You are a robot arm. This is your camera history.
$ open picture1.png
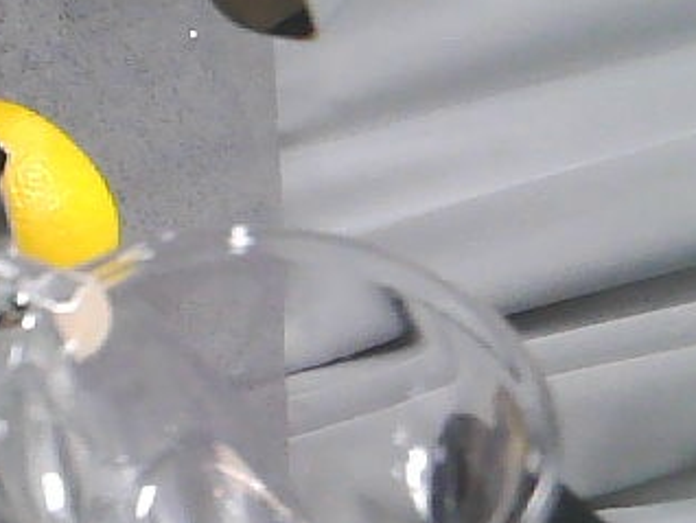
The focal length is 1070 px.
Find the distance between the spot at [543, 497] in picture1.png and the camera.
That's 9.7 cm.
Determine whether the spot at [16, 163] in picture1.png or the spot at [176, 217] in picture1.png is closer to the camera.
The spot at [16, 163] in picture1.png, it seems.
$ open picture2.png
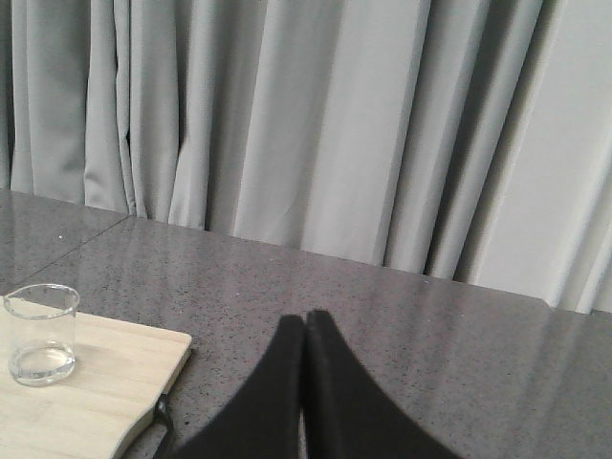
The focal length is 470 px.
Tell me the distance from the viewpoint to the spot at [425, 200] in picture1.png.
Close to 76.0 cm.
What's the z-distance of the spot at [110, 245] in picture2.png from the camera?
Depth: 64.1 cm.
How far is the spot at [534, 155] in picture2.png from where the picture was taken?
66.8 cm from the camera.
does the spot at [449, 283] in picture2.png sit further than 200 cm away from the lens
nope
